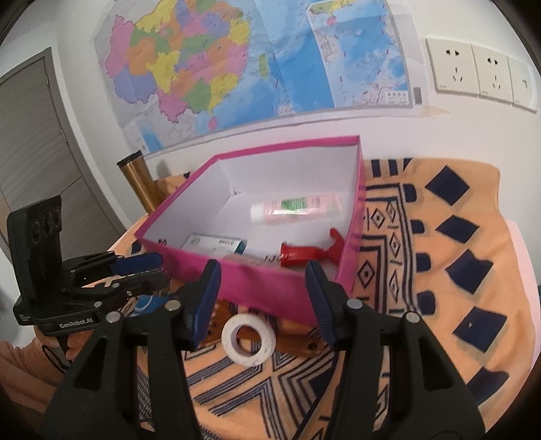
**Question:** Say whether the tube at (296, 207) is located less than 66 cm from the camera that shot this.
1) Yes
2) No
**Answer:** 1

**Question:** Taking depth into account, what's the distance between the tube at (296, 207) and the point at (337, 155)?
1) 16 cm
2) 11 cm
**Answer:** 2

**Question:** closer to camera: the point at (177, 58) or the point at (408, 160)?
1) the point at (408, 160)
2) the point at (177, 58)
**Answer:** 1

